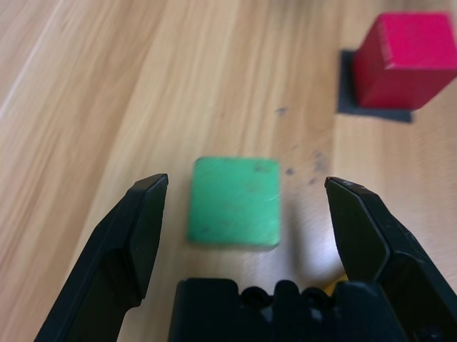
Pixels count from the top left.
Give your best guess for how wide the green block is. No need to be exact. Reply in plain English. Looks like 0.04 meters.
